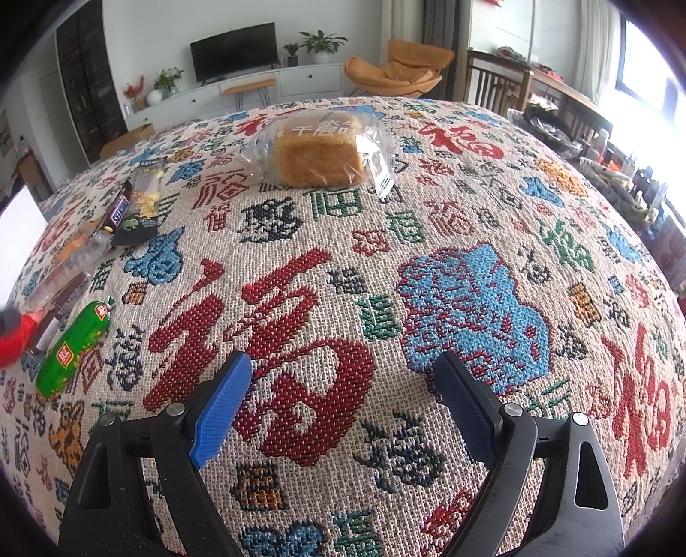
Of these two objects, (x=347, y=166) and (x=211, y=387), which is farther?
(x=347, y=166)

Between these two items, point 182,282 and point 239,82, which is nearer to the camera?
point 182,282

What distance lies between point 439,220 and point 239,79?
2.578 m

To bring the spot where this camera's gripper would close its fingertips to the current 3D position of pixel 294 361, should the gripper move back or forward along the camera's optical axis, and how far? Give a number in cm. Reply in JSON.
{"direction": "back", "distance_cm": 1.9}

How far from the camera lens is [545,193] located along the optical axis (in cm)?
19.7

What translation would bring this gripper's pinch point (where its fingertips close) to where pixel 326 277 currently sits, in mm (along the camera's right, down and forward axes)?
(-8, -40, 8)

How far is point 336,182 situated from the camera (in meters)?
0.183

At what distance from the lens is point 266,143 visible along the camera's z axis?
0.163 metres

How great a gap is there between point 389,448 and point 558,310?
12.5 cm

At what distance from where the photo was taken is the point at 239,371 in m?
0.094

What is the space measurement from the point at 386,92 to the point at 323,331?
1702 mm

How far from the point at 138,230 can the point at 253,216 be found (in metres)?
0.096

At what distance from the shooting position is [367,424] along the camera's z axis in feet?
0.304

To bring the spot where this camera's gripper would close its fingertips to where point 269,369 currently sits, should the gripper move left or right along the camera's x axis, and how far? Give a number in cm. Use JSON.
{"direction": "left", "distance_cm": 3.2}

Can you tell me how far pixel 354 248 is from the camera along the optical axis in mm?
151

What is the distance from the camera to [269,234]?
0.162 meters

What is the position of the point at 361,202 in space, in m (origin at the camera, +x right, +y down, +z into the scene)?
(0.015, -0.057, 0.177)

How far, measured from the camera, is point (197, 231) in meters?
0.168

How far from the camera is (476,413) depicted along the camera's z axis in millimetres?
67

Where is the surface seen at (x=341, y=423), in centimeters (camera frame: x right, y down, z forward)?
(0.1, 5.4, 9.3)

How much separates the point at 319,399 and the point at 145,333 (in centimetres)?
10.4

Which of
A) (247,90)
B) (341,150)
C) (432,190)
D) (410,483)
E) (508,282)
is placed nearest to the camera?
(410,483)

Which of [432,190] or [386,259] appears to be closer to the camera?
[386,259]

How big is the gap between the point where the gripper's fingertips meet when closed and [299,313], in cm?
3.1

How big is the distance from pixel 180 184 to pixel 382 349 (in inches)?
9.75

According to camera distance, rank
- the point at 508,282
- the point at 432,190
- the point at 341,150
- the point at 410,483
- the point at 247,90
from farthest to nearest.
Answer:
the point at 247,90, the point at 432,190, the point at 341,150, the point at 508,282, the point at 410,483

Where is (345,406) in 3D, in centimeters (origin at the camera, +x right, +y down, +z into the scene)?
(0.2, 4.9, 9.7)
